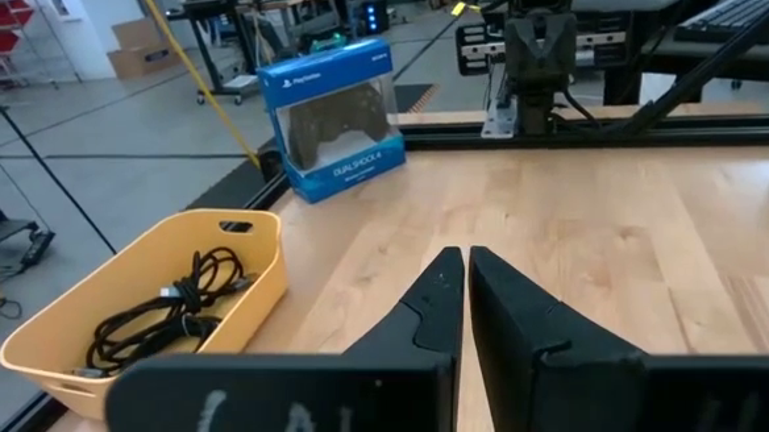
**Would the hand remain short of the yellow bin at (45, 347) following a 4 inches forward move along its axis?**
yes

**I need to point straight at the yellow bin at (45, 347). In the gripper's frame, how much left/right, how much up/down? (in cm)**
left 31.1 centimetres; down 16.9 centimetres

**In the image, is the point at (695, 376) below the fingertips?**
yes

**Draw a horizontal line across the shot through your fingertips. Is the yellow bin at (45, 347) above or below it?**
below

